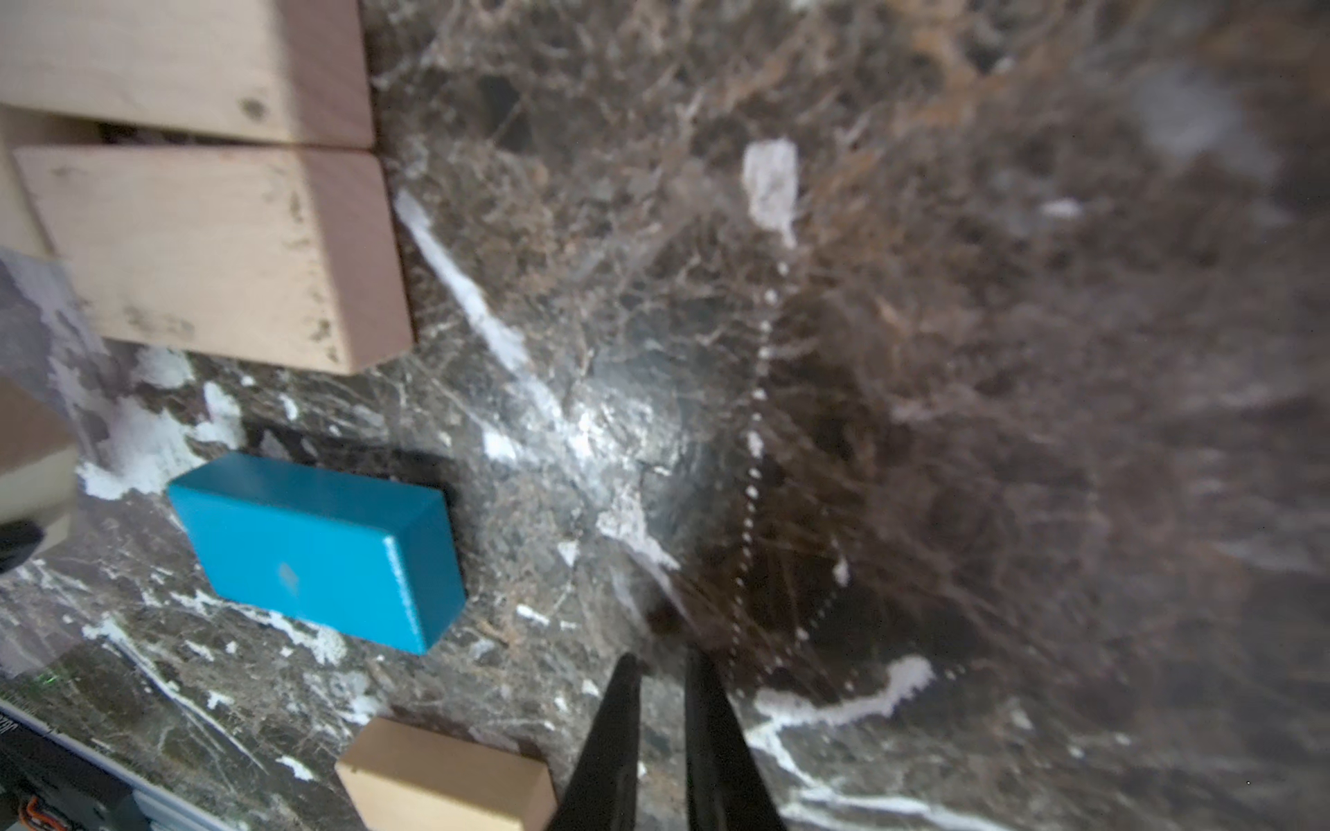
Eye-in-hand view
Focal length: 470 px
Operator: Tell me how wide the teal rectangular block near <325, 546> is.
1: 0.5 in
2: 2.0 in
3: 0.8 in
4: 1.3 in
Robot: 4: 1.3 in
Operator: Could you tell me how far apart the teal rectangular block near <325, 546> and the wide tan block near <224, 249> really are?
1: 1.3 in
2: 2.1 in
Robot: 2: 2.1 in
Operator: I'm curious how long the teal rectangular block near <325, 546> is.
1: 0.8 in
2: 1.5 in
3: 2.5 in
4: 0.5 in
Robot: 3: 2.5 in
